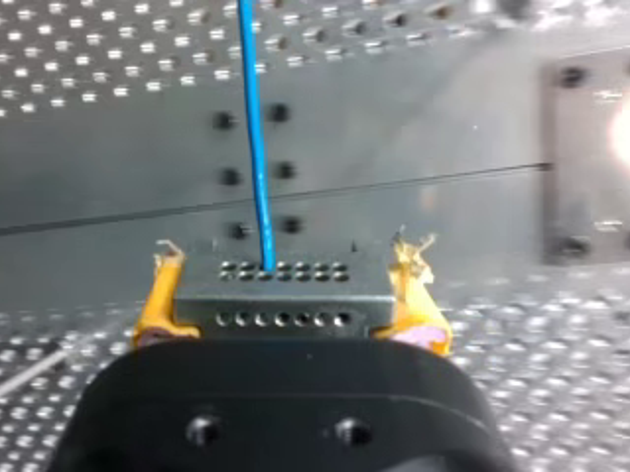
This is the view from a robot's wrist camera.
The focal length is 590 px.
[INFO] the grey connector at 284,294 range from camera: 11.2 cm.
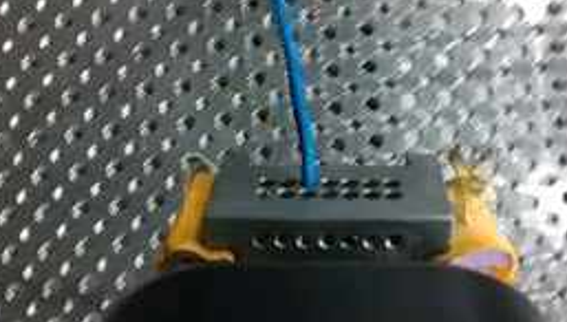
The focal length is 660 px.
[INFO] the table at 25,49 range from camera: 36.6 cm.
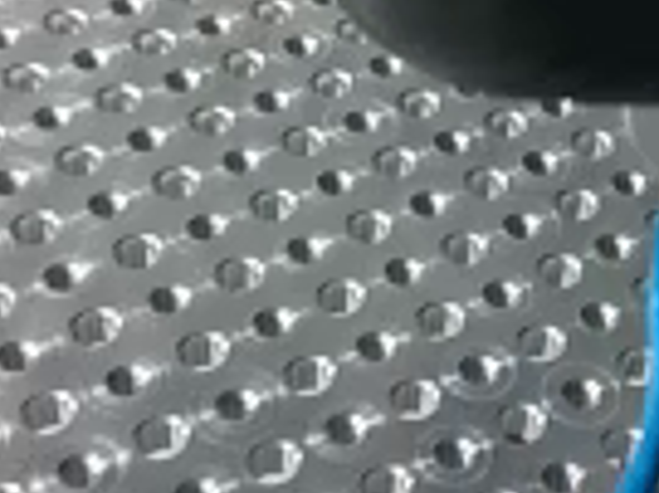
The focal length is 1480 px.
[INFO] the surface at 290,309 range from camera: 29.3 cm.
